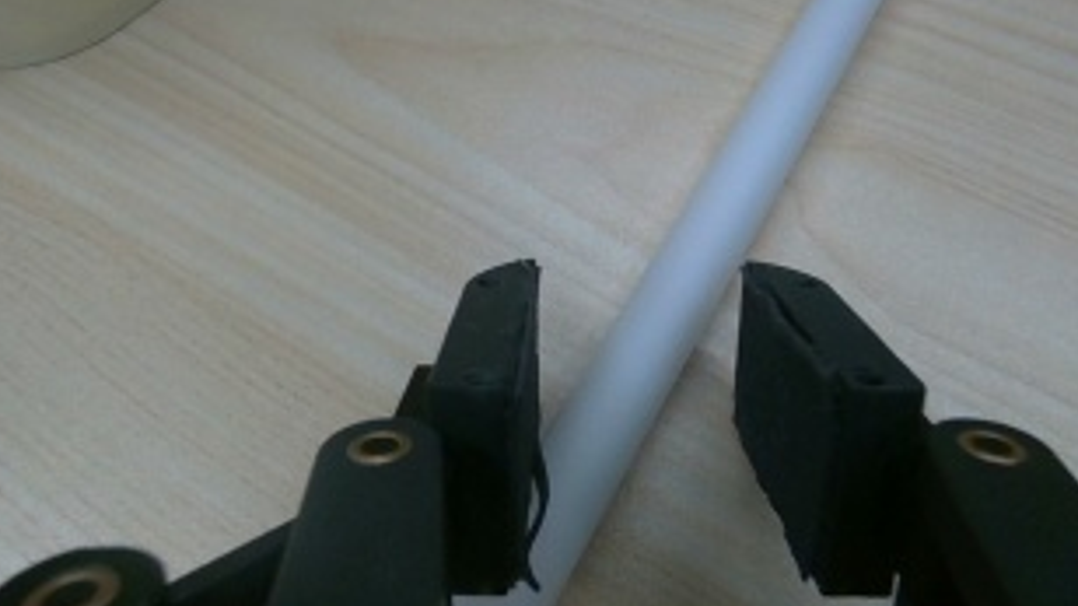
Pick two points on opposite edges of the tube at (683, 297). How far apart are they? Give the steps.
True size ≈ 1.3 cm
Opposite edges: (640, 273), (713, 314)
Size in pixels = sqrt((713 - 640)^2 + (314 - 273)^2) = 84 px
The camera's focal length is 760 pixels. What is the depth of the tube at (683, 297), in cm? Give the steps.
Depth = focal length * true size / size in pixels = 760 * 1.3 / 84 = 11.8 cm
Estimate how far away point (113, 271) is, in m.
0.12
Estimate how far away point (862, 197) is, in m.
0.13
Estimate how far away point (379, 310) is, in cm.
12.0
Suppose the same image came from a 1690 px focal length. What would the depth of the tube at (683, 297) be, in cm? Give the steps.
Depth = focal length * true size / size in pixels = 1690 * 1.3 / 84 = 26.2 cm
